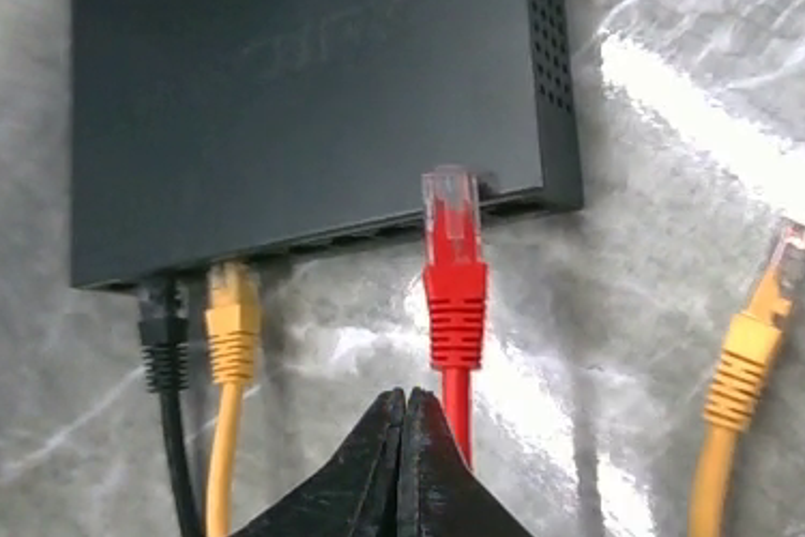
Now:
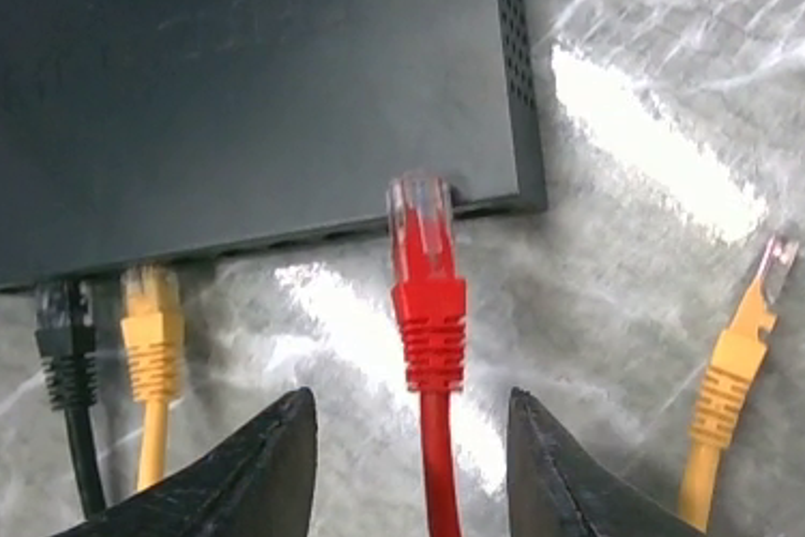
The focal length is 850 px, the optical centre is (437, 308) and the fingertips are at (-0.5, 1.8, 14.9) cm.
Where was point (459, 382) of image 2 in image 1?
[478, 361]
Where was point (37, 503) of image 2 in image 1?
[137, 481]
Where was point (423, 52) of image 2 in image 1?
[462, 62]
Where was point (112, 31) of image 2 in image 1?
[207, 57]
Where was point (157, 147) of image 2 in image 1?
[239, 155]
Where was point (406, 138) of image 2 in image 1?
[445, 139]
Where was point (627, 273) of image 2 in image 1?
[657, 266]
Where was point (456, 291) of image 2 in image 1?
[476, 274]
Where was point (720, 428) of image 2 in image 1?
[733, 411]
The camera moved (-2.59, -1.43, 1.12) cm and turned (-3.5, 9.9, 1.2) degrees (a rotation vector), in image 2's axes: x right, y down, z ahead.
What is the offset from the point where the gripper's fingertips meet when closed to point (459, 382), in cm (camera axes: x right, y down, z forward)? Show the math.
Same point in image 1: (478, 361)
Lens distortion: small
With the camera's turn undone = (478, 361) rotated by (3.5, -9.9, -1.2) degrees = (331, 310)
Parallax in x = 331 - 459 = -128 px
Pixels from centre = 331 - 437 = -106 px
Depth = (focal length * move right - pixels from centre * move ahead) / parallax = (850 * (-2.59) - (-106) * 1.12) / (-128) = (-2201.5 - (-118.72)) / (-128) = -2082.78 / (-128) = 16.3 cm
Right of the camera = (x - centre x) * depth / focal length = (459 - 437) * 16.3 / 850 = 0.4 cm
Down from the camera = (y - centre y) * depth / focal length = (382 - 308) * 16.3 / 850 = 1.4 cm
From the fingertips = (right, down, depth) - fingertips = (0.4, 1.4, 16.3) - (-0.5, 1.8, 14.9) = (0.9, -0.4, 1.4) cm
Between the fingers? maybe
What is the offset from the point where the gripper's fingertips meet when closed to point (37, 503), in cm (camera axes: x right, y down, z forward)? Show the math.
Same point in image 1: (137, 481)
Lens distortion: small
With the camera's turn undone = (137, 481) rotated by (3.5, -9.9, -1.2) degrees = (-33, 447)
Parallax in x = -33 - 37 = -70 px
Pixels from centre = -33 - 437 = -470 px
Depth = (focal length * move right - pixels from centre * move ahead) / parallax = (850 * (-2.59) - (-470) * 1.12) / (-70) = (-2201.5 - (-526.4)) / (-70) = -1675.1 / (-70) = 23.9 cm
Right of the camera = (x - centre x) * depth / focal length = (37 - 437) * 23.9 / 850 = -11.2 cm
Down from the camera = (y - centre y) * depth / focal length = (503 - 308) * 23.9 / 850 = 5.5 cm
From the fingertips = (right, down, depth) - fingertips = (-11.2, 5.5, 23.9) - (-0.5, 1.8, 14.9) = (-10.7, 3.7, 9.0) cm
Between the fingers? no
